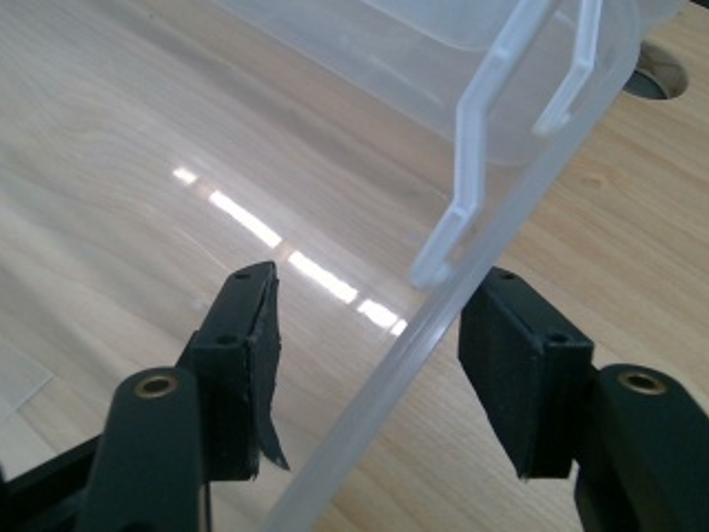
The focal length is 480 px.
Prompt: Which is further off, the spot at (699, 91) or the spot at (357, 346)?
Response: the spot at (699, 91)

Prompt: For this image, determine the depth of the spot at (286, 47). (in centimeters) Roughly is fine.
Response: roughly 26 cm

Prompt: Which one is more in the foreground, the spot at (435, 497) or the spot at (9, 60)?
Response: the spot at (435, 497)

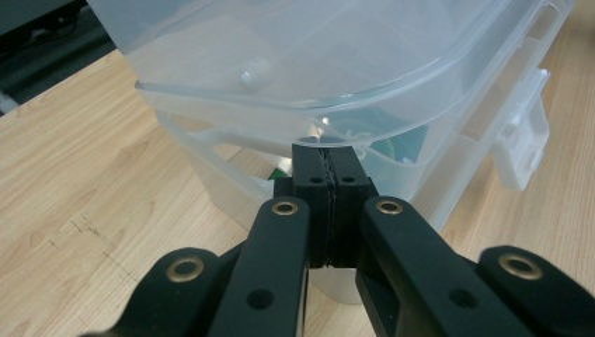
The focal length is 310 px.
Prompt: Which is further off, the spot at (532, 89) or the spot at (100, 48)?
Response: the spot at (100, 48)

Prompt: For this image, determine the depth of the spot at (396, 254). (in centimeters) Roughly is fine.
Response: roughly 6 cm

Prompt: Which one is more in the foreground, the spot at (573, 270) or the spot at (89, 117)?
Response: the spot at (573, 270)

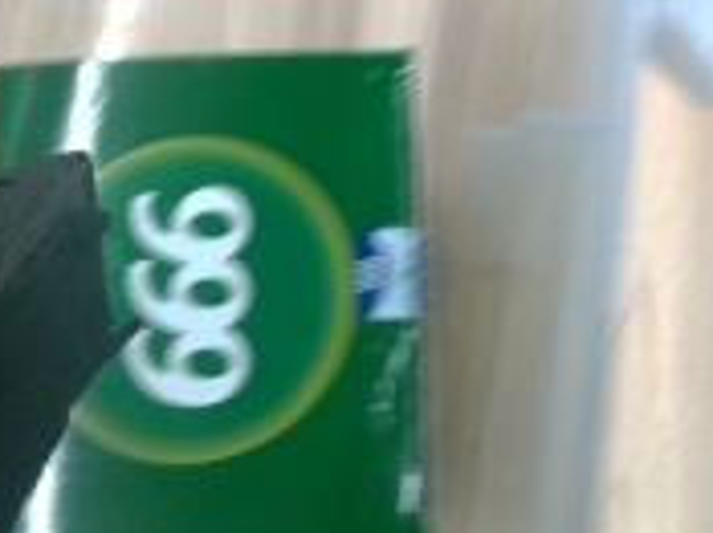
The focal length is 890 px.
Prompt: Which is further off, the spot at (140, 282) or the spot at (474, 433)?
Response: the spot at (474, 433)

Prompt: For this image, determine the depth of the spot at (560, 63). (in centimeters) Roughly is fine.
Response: roughly 24 cm

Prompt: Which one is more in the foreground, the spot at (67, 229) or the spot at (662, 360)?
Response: the spot at (67, 229)

